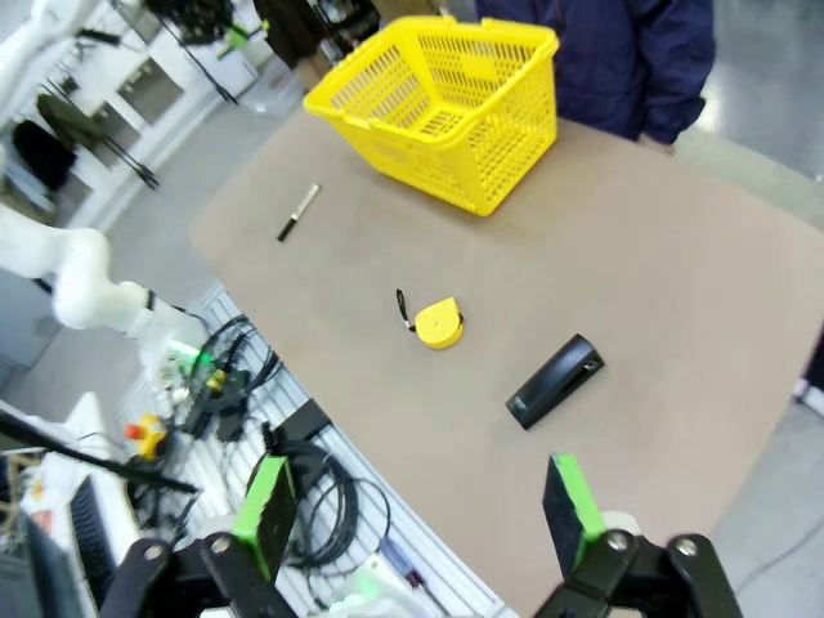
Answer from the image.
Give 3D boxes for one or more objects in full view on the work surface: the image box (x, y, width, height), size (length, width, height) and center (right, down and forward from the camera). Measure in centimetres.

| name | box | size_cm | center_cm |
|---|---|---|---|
| black stapler | [506, 335, 99, 94] | [11.0, 3.5, 5.1] | [15.7, 8.4, 48.6] |
| yellow tape measure | [397, 290, 67, 59] | [8.9, 6.5, 2.5] | [2.6, 2.2, 61.0] |

